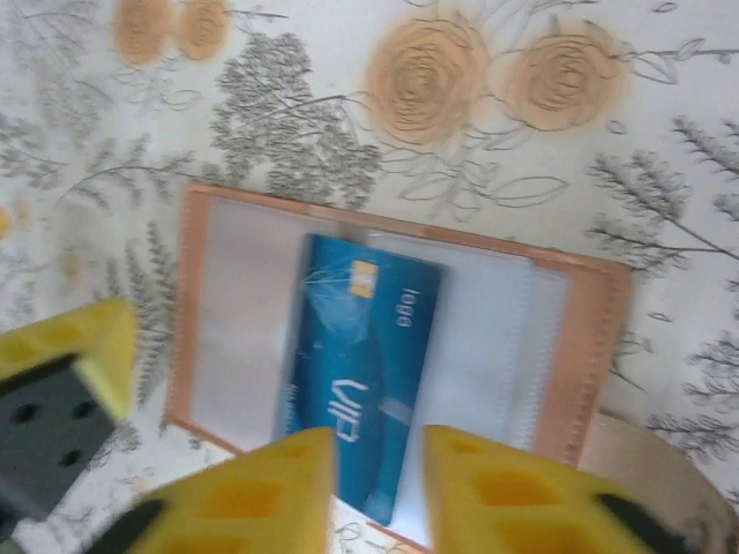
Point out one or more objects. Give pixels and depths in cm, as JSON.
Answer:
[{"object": "card holder", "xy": [232, 336], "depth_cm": 18.8}]

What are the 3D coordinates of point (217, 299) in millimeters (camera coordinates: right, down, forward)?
(-66, 10, 190)

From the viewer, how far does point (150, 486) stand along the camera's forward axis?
22.0 cm

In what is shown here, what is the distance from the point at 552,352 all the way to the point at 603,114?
6.6 centimetres

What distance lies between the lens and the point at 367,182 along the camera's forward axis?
0.505 feet

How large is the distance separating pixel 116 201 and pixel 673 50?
230 millimetres

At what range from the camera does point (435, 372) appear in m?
0.146

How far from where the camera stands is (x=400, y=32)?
5.72 inches

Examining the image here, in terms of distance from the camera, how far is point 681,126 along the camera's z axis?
0.365 ft

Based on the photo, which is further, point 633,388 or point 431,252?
point 431,252

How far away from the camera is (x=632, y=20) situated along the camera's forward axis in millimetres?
115

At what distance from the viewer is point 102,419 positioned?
0.144 metres

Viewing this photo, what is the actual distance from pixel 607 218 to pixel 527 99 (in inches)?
1.60

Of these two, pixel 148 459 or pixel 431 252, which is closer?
pixel 431 252

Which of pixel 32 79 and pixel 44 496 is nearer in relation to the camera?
pixel 44 496

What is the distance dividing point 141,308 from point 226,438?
2.99 inches

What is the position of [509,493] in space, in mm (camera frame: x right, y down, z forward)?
(22, 35, 71)

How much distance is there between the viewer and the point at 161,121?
20.2 centimetres
